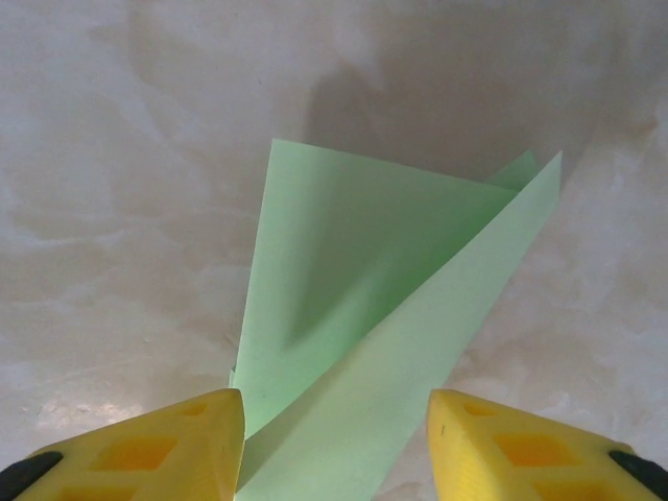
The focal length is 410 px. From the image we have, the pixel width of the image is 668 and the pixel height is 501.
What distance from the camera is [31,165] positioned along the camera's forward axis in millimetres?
86

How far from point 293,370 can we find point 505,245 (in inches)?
2.63

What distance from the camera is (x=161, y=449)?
0.071 m

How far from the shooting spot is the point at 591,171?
0.118 meters

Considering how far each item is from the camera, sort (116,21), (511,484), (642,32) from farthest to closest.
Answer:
(642,32)
(116,21)
(511,484)

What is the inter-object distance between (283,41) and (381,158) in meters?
0.035

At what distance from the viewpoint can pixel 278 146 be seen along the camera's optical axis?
0.318ft

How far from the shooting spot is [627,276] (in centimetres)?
12.8

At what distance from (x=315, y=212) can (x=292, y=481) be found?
7.0 cm

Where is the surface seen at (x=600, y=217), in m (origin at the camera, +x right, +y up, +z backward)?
(0.080, 0.011, -0.122)

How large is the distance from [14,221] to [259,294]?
55 mm

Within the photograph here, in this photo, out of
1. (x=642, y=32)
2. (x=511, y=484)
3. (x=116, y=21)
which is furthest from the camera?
(x=642, y=32)

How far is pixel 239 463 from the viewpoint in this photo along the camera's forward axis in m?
0.089

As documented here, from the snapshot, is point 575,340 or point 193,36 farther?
point 575,340

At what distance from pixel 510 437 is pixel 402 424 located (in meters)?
0.046

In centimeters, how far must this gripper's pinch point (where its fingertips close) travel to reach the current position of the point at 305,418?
1.4

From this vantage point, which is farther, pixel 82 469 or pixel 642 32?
pixel 642 32

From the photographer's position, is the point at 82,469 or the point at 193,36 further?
the point at 193,36

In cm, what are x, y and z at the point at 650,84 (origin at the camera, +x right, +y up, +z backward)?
(9.1, 4.9, -11.7)

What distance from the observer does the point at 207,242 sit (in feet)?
0.319

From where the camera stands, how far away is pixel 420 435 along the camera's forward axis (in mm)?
121

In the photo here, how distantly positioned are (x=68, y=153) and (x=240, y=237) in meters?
0.040

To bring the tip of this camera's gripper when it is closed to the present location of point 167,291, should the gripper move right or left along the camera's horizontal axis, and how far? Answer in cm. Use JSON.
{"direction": "left", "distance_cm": 4.0}

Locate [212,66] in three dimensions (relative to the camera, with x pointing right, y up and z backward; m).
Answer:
(-0.027, 0.042, -0.091)

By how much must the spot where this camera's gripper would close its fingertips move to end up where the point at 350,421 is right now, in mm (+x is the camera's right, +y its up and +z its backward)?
(4, -8, -14)

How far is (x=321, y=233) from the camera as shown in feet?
0.332

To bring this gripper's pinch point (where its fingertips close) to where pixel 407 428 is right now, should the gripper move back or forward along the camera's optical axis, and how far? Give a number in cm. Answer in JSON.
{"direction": "forward", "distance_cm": 2.0}
